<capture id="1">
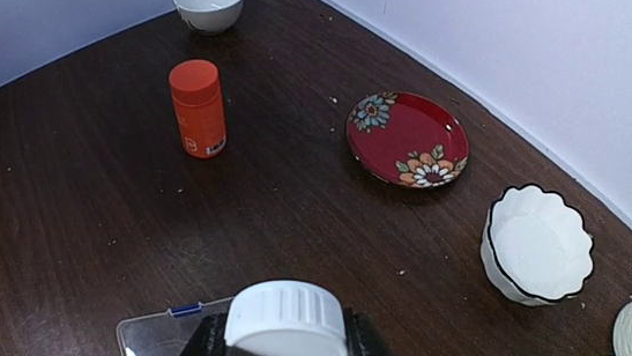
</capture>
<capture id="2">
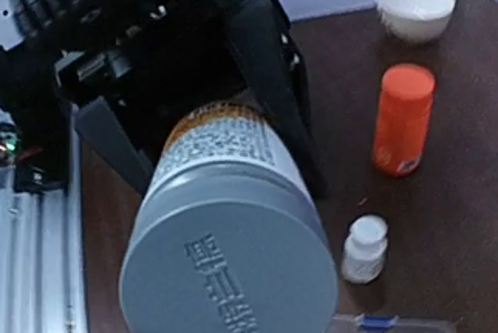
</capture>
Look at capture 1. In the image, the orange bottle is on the left.
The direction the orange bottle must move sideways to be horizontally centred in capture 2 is left.
